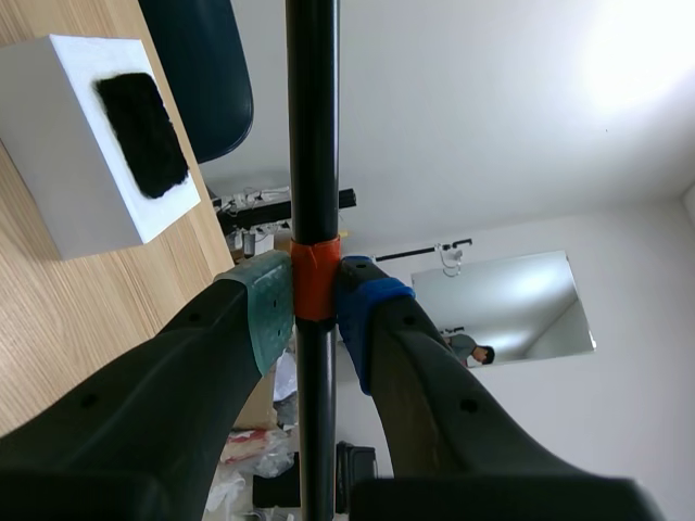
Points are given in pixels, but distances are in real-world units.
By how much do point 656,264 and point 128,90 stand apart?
271.6cm

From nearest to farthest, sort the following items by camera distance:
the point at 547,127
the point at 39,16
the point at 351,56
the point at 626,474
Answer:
the point at 39,16, the point at 351,56, the point at 547,127, the point at 626,474

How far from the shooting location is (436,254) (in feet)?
8.65

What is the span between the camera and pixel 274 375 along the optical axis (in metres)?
2.01

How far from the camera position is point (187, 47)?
584 millimetres

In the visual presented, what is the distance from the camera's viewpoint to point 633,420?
2.08m

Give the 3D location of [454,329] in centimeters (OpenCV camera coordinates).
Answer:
(57.7, 41.0, 245.1)

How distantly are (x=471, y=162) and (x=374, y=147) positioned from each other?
19.10 inches

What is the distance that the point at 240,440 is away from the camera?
191.5 cm

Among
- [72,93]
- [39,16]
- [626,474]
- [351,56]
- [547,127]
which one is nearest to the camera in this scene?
[72,93]

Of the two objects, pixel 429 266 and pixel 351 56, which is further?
pixel 429 266

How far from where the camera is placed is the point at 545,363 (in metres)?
2.27

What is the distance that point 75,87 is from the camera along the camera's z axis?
290mm

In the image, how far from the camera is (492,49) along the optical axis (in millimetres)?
1430

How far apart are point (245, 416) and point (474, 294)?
55.87 inches

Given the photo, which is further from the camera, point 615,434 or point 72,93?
point 615,434

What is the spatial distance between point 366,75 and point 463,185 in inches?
34.32

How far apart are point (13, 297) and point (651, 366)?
260.7cm

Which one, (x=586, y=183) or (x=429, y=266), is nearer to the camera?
(x=586, y=183)

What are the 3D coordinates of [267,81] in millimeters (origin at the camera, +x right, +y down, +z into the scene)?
(-312, -635, 1522)

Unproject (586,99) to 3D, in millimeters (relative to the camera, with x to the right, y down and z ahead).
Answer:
(923, -632, 1667)

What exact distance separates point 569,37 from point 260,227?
1.53 metres

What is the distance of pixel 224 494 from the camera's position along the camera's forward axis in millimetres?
1855
